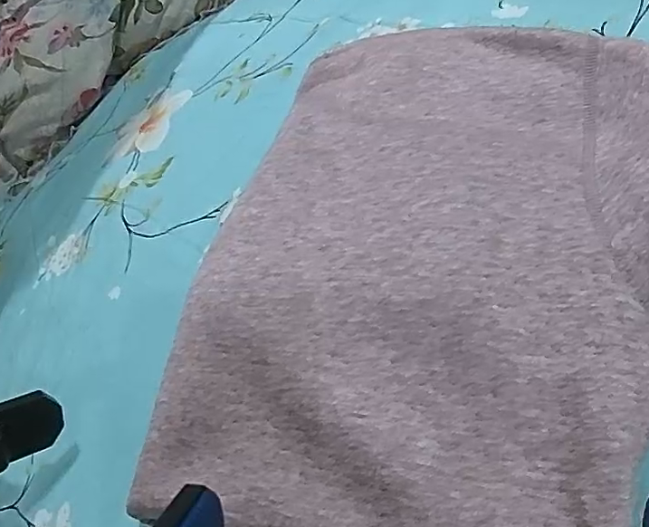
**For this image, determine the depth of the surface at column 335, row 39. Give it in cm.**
42.5

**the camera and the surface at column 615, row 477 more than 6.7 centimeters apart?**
yes

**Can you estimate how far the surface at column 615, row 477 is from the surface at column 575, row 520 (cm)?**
1.8

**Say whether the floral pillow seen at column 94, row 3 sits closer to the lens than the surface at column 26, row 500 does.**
no

